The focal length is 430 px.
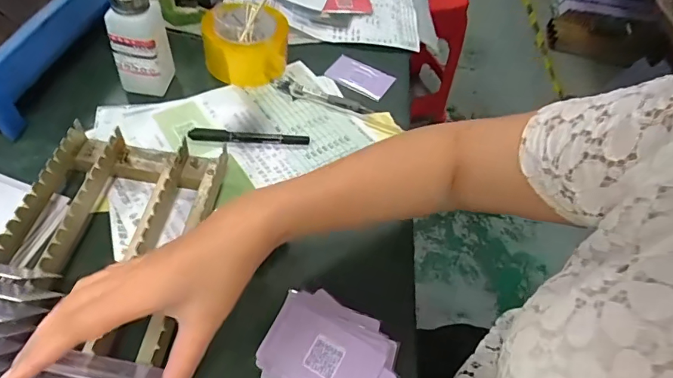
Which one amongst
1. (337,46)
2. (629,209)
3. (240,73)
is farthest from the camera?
(337,46)

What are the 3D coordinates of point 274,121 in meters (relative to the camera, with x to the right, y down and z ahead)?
(-0.075, -0.081, 0.518)

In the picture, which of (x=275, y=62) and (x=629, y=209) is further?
(x=275, y=62)

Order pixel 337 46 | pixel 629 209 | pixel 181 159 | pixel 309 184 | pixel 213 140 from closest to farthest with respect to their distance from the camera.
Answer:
pixel 629 209, pixel 309 184, pixel 181 159, pixel 213 140, pixel 337 46

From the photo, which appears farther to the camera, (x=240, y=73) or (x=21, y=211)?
(x=240, y=73)

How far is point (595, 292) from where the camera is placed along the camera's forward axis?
242 mm

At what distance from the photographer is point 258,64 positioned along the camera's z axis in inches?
21.54

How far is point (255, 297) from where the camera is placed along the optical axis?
369mm

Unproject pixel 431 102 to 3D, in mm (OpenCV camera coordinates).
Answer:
(334, -307, 1558)

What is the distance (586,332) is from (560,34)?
6.625 feet

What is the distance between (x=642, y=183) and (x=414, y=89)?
4.611ft

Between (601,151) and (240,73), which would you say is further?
(240,73)

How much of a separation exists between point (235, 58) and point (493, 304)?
39.89 inches

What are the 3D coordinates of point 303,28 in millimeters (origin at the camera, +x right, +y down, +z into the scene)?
(-48, -231, 620)

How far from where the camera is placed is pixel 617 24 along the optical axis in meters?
2.065

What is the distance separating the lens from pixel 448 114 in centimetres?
165.9

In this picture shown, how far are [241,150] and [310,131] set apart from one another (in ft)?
0.284

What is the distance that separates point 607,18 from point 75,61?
228.3 centimetres

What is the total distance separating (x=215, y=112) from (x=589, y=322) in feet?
1.406

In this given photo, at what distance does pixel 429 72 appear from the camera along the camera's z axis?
1.540 m

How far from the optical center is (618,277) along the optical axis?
9.20 inches

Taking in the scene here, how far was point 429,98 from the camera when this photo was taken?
1.542m

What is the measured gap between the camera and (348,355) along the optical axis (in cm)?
34.9
